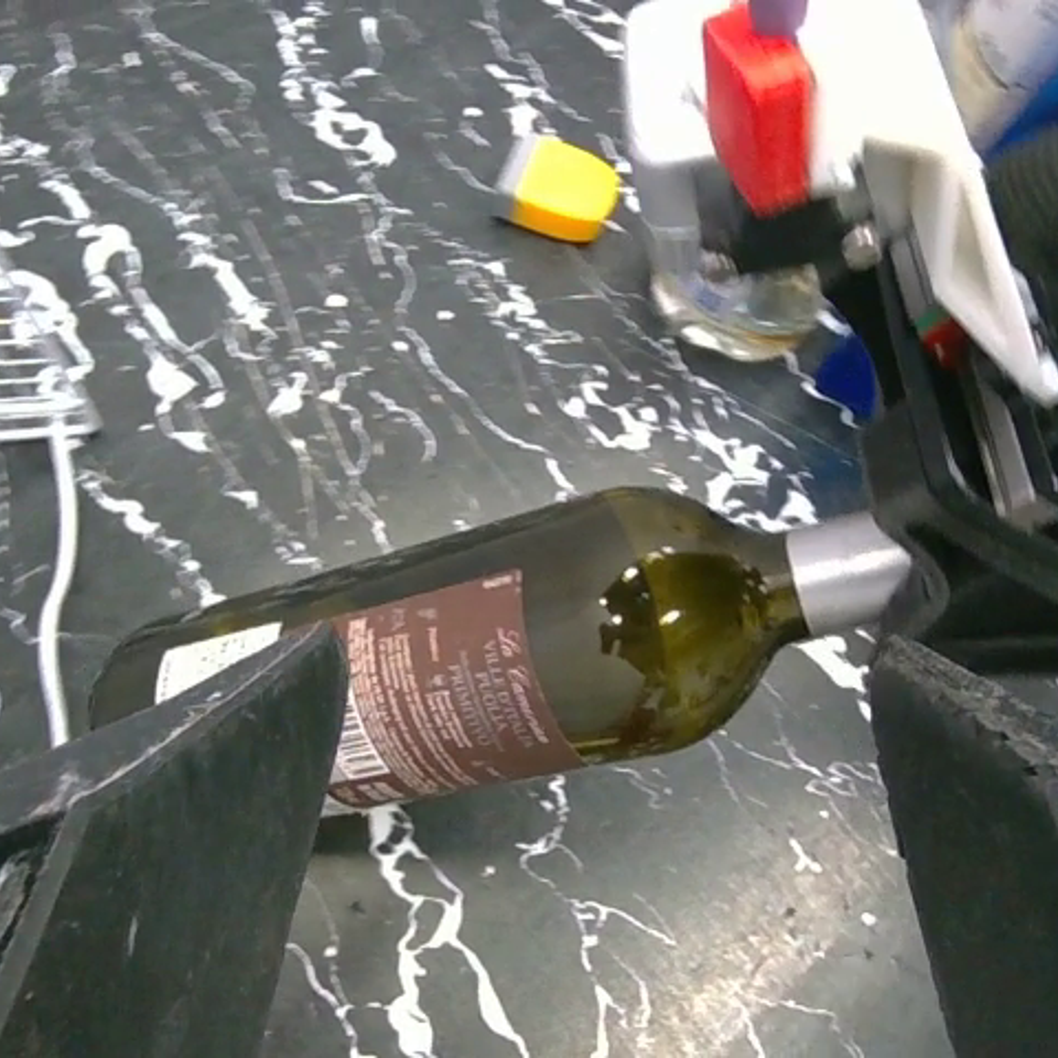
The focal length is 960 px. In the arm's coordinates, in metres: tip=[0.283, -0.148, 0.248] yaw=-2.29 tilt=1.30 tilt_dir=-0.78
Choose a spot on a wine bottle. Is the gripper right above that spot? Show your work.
Wine bottle: pixel (565, 638)
Going straight down, the gripper lands at: (509, 774)
Offset right in the picture ~ 0.008 m
Offset up in the picture ~ 0.028 m
Picture right, in the arm's axes = (cos(yaw), sin(yaw)) = (cos(-2.29), sin(-2.29)) = (-0.659, -0.752)
Picture up, in the arm's axes = (-sin(yaw), cos(yaw)) = (0.752, -0.659)
Move = offset right * picture right + offset up * picture up = 0.008 * (-0.659, -0.752) + 0.028 * (0.752, -0.659) = (0.016, -0.024) m
Target = tip + move = (0.283, -0.148) + (0.016, -0.024) = (0.299, -0.172) m
Distance to move = sqrt(0.016**2 + (-0.024)**2) = 0.029 m
Lined up (within 0.02 m)? 0.029 >= 0.02, so no
